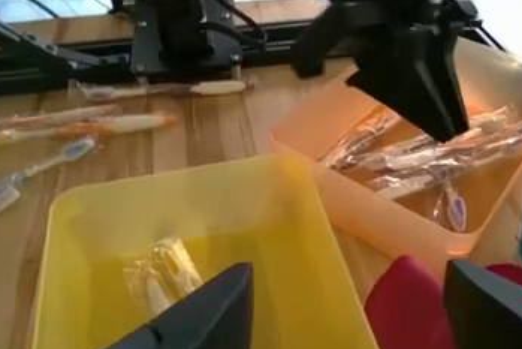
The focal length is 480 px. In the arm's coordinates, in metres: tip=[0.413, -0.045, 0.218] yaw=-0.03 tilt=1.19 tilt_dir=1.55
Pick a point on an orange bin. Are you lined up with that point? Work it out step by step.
Orange bin: pixel (424, 152)
Going straight down, the gripper lands: below the image
Error right in the image ≈ 0.085 m
Error up in the image ≈ 0.287 m
Image right, in the arm's axes = (cos(yaw), sin(yaw)) = (cos(-0.03), sin(-0.03)) = (1.000, -0.030)
Image up, in the arm's axes = (-sin(yaw), cos(yaw)) = (0.030, 1.000)
Move = error right · image right + error up · image up = 0.085 · (1.000, -0.030) + 0.287 · (0.030, 1.000) = (0.094, 0.284) m
New position = tip + move = (0.413, -0.045) + (0.094, 0.284) = (0.507, 0.239) m
Distance to move = √(0.094² + 0.284²) = 0.299 m
Lined up (within 0.02 m)? 0.299 ≥ 0.02, so no
